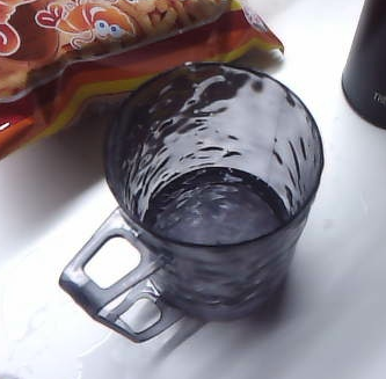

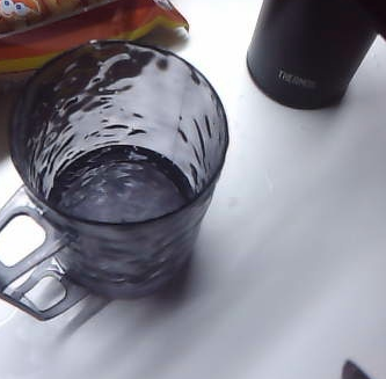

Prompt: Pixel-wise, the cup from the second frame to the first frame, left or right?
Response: right

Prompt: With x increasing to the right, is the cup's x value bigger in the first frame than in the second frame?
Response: yes

